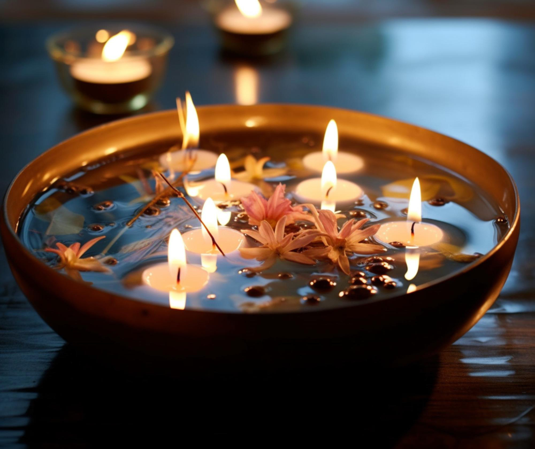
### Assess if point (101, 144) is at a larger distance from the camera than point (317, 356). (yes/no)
yes

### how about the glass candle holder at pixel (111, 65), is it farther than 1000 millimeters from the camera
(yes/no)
no

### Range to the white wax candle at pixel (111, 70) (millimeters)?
684 millimeters

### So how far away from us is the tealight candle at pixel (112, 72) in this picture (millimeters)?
684 millimeters

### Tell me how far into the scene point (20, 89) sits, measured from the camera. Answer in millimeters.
716 millimeters

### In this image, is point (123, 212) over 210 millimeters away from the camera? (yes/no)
yes

